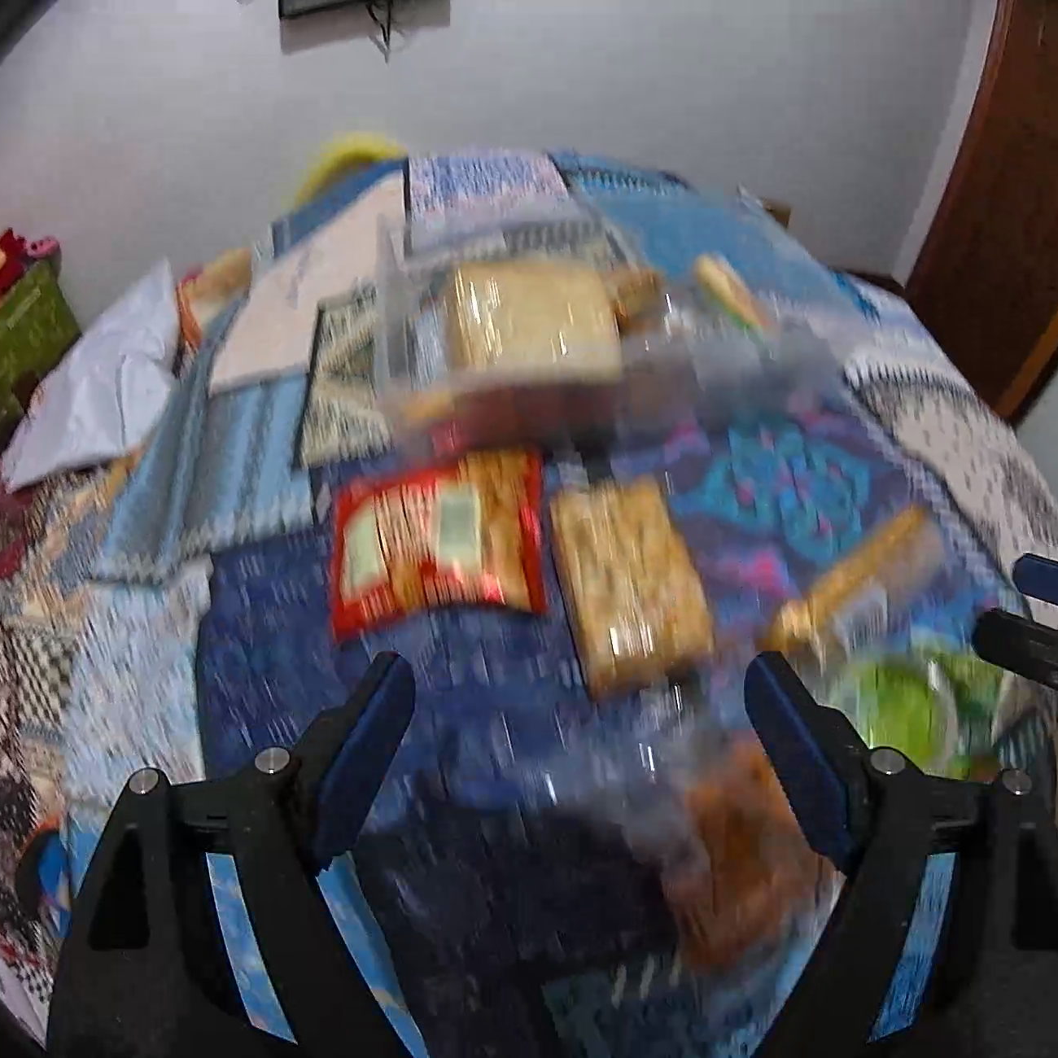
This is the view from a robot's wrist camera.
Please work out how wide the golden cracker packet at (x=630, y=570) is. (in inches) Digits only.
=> 1.9
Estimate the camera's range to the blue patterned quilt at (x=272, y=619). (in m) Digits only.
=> 0.193
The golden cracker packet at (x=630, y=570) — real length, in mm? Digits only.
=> 79
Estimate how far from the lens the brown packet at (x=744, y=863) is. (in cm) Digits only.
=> 13.4
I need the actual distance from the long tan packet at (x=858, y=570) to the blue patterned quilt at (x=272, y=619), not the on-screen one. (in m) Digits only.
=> 0.252
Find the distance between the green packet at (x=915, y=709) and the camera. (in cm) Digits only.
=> 13.4
